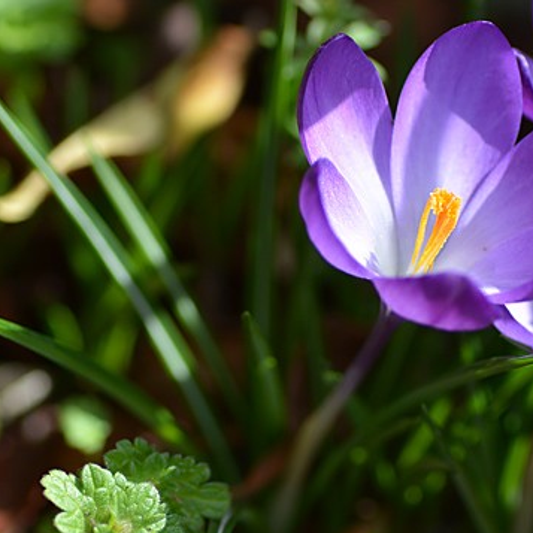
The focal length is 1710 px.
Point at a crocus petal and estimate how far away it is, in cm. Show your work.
Position in the image: (348, 123)
Edges: (326, 42), (378, 226)
Span in pixels = √((378 − 326)² + (226 − 42)²) = 191 px
Physical span ≈ 2.9 cm
Depth = focal length × physical span ÷ span in pixels = 1710 × 2.9 ÷ 191 = 26.0 cm
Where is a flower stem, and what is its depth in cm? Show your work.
Position in the image: (326, 423)
Edges: (272, 524), (388, 312)
Span in pixels = √((388 − 272)² + (524 − 312)²) = 242 px
Physical span ≈ 4.2 cm
Depth = focal length × physical span ÷ span in pixels = 1710 × 4.2 ÷ 242 = 29.7 cm
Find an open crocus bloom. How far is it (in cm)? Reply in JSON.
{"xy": [448, 178], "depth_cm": 27.5}
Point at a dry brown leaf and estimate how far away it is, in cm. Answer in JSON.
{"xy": [147, 118], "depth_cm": 37.3}
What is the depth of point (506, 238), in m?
0.268
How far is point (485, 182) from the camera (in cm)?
27.3
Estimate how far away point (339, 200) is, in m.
0.255
